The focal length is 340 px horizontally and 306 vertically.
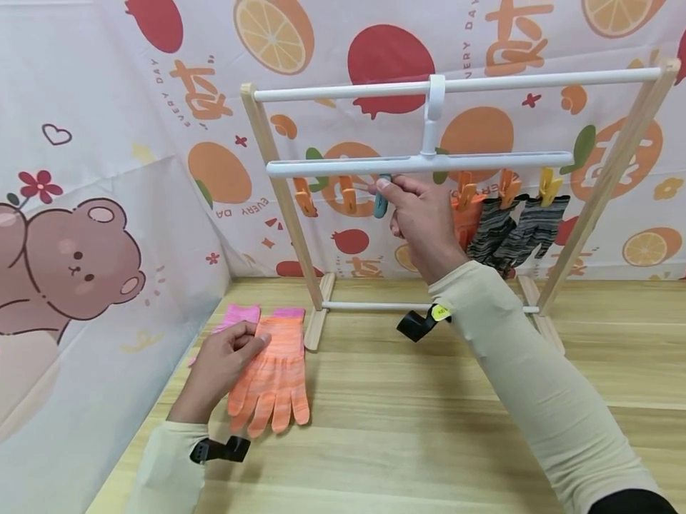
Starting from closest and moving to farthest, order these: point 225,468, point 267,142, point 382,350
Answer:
point 267,142
point 225,468
point 382,350

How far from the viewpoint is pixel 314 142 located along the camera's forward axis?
534 millimetres

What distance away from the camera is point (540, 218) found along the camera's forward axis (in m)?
0.472

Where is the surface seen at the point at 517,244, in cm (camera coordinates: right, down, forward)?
(26.2, -2.1, 49.1)

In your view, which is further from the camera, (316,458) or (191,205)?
(191,205)

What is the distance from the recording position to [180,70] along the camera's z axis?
0.493 metres

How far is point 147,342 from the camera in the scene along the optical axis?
603 millimetres

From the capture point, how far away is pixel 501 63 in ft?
1.376

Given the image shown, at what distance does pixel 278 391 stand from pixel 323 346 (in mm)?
157

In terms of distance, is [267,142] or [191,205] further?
[191,205]

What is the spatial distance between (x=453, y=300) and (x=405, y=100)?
1.089 feet

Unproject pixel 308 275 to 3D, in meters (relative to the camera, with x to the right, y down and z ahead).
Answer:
(-0.060, 0.036, 0.594)

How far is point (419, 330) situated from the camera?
1.046 feet

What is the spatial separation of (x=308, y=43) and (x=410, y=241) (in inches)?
12.70

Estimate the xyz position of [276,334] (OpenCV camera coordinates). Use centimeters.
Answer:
(-9.2, 12.1, 47.7)

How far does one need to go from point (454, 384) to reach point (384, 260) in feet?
0.982

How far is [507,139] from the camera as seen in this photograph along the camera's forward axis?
0.491 metres

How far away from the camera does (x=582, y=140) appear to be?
48.3cm

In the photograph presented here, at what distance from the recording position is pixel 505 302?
1.007 feet

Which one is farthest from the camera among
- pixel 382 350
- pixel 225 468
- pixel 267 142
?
pixel 382 350

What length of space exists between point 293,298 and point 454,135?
1.567ft

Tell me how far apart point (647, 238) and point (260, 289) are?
795 millimetres
